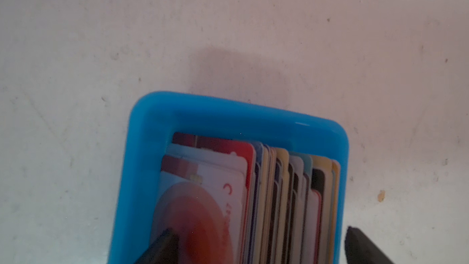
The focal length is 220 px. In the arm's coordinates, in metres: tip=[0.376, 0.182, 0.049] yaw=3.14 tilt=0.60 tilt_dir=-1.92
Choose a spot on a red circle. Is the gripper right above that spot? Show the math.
Red circle: at (208, 225)
Spot straight below the gripper: (241, 211)
Gap right in the image ≈ -0.020 m
Gap up in the image ≈ 0.010 m (measured parallel to the ground, though from here the point appears below the landing spot)
Image right, in the arm's axes = (cos(yaw), sin(yaw)) = (cos(3.14), sin(3.14)) = (-1.000, 0.002)
Image up, in the arm's axes = (-sin(yaw), cos(yaw)) = (-0.002, -1.000)
Move = gap right × image right + gap up × image up = -0.020 × (-1.000, 0.002) + 0.010 × (-0.002, -1.000) = (0.020, -0.010) m
Goal = tip + move = (0.376, 0.182) + (0.020, -0.010) = (0.396, 0.172) m
Length of the move = √(0.020² + (-0.010)²) = 0.022 m
Lined up (within 0.02 m)? 0.022 ≥ 0.02, so no
